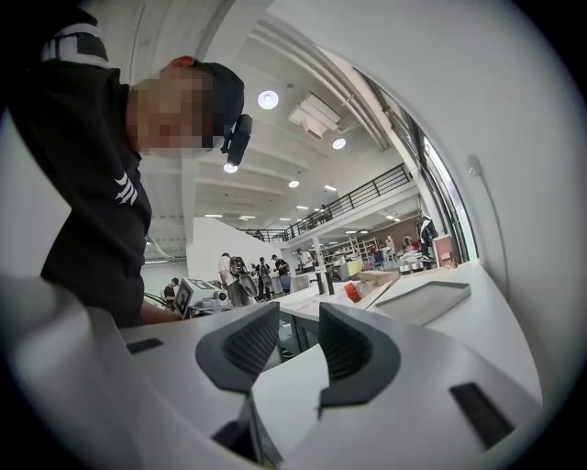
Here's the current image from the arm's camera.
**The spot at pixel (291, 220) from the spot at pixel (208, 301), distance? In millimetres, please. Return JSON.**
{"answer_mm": 7695}

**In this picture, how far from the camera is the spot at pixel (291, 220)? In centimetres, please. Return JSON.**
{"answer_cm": 786.0}

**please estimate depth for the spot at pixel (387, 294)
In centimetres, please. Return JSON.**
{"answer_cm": 72.2}

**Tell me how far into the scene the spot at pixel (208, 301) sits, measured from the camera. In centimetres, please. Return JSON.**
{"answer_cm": 21.8}

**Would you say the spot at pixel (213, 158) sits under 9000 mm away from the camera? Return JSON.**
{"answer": true}

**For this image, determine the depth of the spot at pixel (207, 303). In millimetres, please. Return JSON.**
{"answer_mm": 213}

